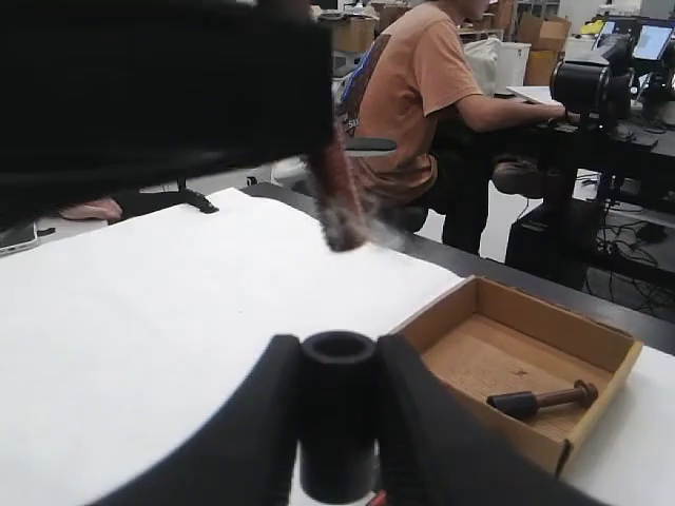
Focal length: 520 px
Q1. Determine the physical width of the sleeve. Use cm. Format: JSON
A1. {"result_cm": 13.8}

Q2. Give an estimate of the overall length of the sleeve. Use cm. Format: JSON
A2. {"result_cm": 20.6}

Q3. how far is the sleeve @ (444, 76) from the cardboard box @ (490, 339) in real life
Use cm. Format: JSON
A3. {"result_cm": 100.6}

